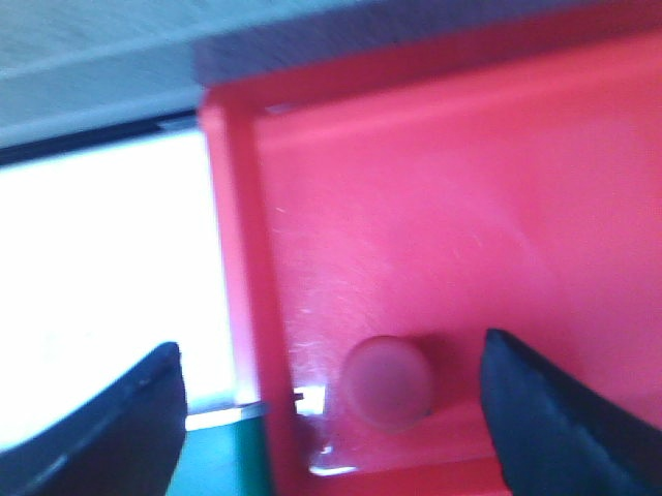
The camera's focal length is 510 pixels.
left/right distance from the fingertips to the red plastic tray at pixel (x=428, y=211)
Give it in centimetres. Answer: 5.6 right
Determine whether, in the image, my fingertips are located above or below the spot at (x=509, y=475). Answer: above
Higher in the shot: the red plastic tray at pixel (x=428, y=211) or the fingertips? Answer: the red plastic tray at pixel (x=428, y=211)
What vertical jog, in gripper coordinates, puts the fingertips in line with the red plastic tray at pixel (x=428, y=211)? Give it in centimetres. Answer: 2.2 down
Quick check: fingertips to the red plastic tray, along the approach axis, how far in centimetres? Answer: 19.1
